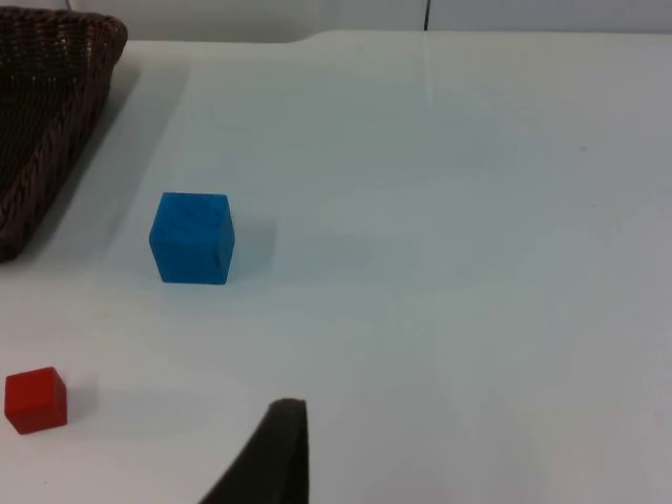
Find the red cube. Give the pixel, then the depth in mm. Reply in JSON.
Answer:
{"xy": [35, 400], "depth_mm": 400}

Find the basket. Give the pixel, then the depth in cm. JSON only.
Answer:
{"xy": [40, 116], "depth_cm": 60.5}

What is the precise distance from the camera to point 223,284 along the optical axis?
1.628ft

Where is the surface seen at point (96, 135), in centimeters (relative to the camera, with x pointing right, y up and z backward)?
(-22.6, 12.7, -61.0)

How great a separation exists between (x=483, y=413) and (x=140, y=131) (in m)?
0.410

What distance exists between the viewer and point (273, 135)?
61.4cm

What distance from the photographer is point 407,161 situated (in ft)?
1.942

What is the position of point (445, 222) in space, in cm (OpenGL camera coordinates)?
(9.4, 4.1, -54.2)

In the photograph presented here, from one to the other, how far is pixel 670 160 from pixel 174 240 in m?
0.452

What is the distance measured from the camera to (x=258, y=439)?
97mm

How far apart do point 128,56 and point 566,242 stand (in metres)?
0.493

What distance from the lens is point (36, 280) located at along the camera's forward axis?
497mm

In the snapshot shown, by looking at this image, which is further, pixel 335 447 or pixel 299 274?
pixel 299 274

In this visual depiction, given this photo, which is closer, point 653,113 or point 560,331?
point 560,331

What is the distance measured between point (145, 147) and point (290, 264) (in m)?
0.200

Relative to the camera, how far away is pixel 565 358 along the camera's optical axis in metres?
0.455

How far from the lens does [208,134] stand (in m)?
0.614

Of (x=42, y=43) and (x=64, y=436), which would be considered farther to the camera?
(x=42, y=43)

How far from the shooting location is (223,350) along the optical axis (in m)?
0.458
